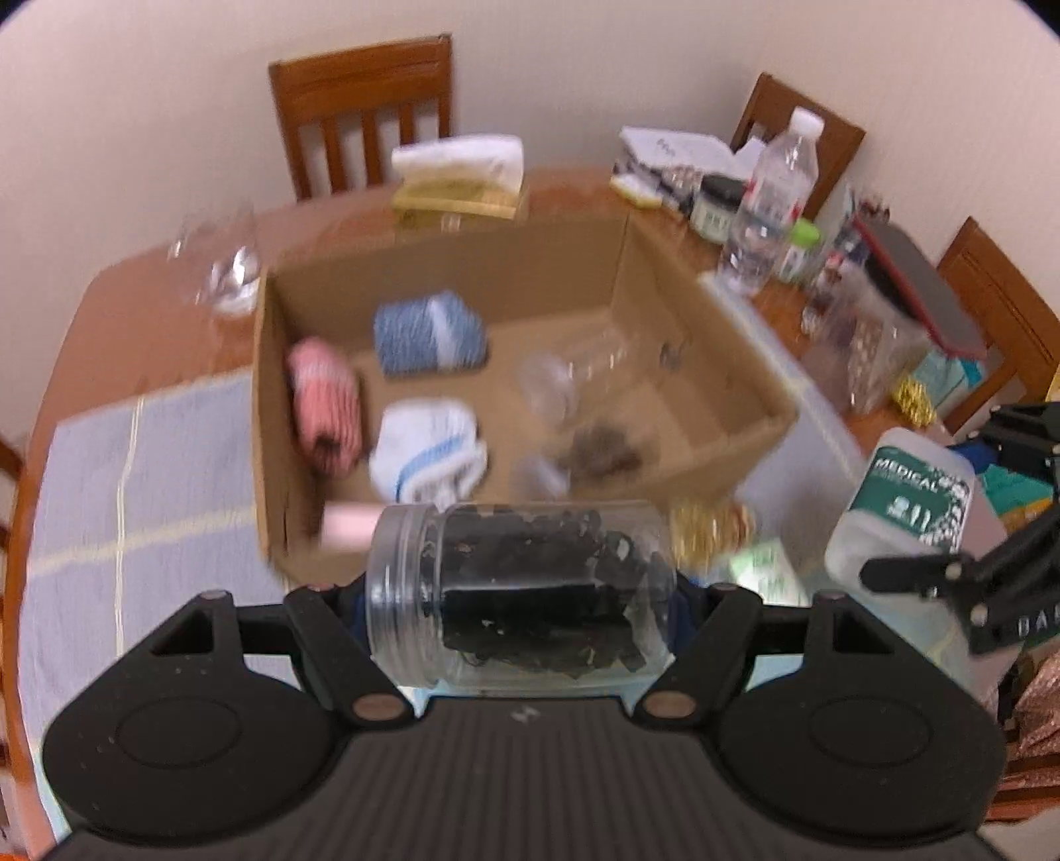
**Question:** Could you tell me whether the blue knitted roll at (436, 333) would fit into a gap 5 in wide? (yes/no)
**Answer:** Yes.

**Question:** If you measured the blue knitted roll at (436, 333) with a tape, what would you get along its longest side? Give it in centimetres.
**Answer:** 8.3

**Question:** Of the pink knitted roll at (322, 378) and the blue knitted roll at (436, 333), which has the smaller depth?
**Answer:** pink knitted roll

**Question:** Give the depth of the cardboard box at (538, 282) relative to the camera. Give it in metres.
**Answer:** 0.390

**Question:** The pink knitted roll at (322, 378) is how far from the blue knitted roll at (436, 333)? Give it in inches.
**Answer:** 3.6

